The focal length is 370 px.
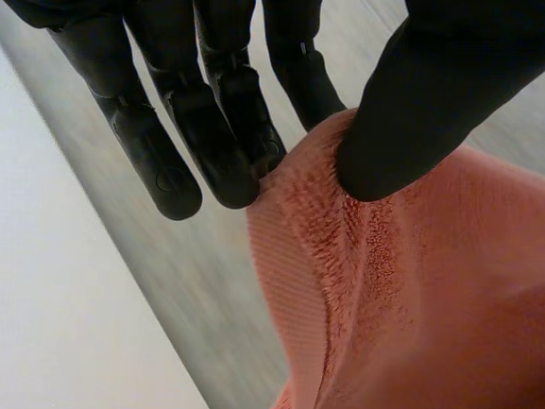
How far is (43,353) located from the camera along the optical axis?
1.378ft

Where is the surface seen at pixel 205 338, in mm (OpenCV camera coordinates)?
(-103, 206, 565)

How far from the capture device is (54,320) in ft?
1.476

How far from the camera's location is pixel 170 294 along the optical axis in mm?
578

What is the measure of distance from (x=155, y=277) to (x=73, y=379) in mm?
190

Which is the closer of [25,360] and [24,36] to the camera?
[25,360]

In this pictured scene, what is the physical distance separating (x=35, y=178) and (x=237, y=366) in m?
0.411

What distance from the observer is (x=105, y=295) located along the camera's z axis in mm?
521

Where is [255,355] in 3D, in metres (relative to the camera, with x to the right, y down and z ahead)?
(-0.026, 0.229, 0.555)

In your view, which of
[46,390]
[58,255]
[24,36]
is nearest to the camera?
[46,390]

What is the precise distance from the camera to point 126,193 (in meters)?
0.601

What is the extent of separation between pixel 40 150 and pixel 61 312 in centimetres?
26.9

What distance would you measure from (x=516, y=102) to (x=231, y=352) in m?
0.581

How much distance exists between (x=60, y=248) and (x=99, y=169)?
0.152 meters

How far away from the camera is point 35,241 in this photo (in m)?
0.494

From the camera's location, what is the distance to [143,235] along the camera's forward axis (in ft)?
1.942

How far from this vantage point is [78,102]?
622 millimetres

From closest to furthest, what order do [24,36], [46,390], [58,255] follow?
[46,390], [58,255], [24,36]

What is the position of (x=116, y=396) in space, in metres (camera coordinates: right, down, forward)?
(-0.186, 0.230, 0.438)

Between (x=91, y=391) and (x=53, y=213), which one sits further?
(x=53, y=213)

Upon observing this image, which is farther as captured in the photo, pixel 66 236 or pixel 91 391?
pixel 66 236

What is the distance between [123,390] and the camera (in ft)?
1.474

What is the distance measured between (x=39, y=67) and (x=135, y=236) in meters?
0.336
